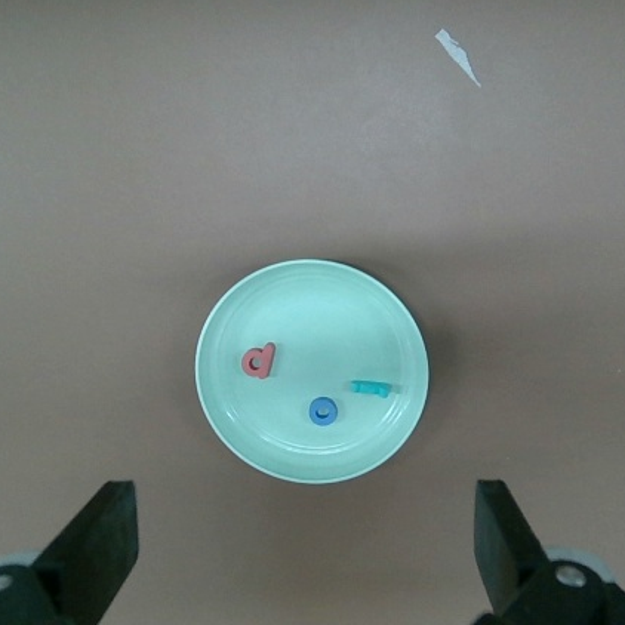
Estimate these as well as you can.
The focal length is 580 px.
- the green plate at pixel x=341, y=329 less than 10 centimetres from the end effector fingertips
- No.
